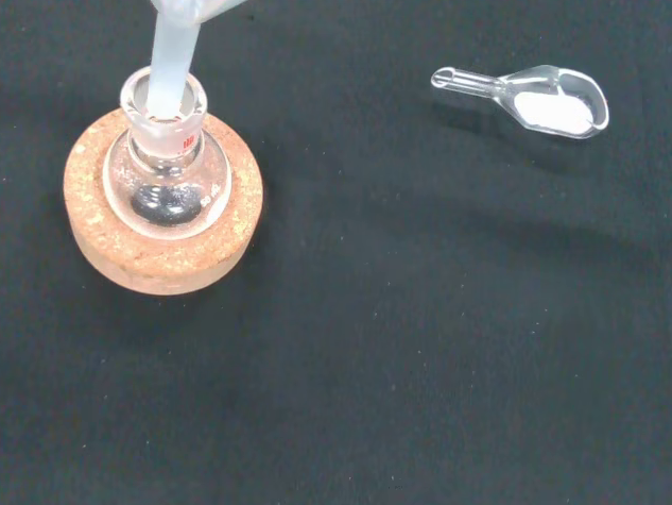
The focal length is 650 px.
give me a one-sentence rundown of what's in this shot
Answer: A small glass flask sits on a round cork ring with a translucent funnel-like piece in its neck, and a clear glass scoop-shaped vessel holding something white lies to the right on a dark surface.
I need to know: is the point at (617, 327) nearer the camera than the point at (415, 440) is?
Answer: Nope.
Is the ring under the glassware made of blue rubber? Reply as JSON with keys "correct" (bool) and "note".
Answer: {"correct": false, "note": "the ring is tan and looks like cork, not blue rubber"}
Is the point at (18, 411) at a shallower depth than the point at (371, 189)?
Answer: Yep.
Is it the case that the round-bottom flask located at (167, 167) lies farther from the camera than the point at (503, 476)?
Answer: Nope.
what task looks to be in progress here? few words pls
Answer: adding material to a flask through a funnel
